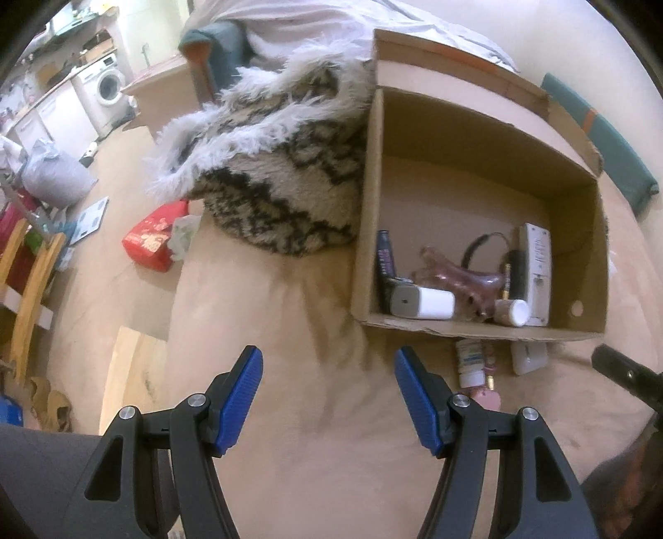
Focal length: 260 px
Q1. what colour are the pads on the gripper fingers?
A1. bright blue

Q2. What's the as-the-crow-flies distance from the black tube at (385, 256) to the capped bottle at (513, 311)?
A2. It comes to 142 millimeters.

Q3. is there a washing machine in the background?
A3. yes, there's a white one at the upper left.

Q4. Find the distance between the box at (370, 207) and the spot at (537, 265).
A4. Just about 233 millimeters.

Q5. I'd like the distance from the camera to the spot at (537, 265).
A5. That's 228 millimeters.

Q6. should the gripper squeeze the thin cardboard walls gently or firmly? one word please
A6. gently

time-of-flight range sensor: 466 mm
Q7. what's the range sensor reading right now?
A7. the range sensor reads 466 mm.

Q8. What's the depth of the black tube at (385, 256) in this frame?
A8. It's 241 millimeters away.

